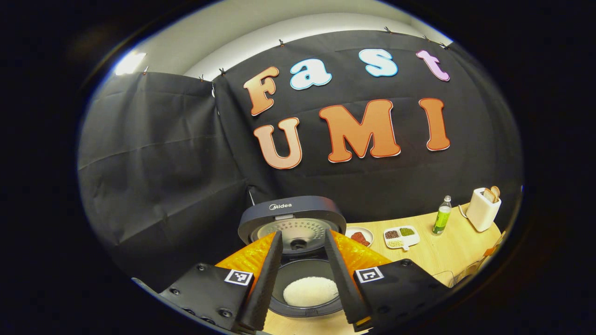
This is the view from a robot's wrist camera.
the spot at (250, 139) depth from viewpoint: 39.2 in.
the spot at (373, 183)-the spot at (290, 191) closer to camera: The spot at (373, 183).
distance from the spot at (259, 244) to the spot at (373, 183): 26.9 in.
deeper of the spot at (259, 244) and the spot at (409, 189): The spot at (409, 189).
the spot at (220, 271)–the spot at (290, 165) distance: 31.0 in.
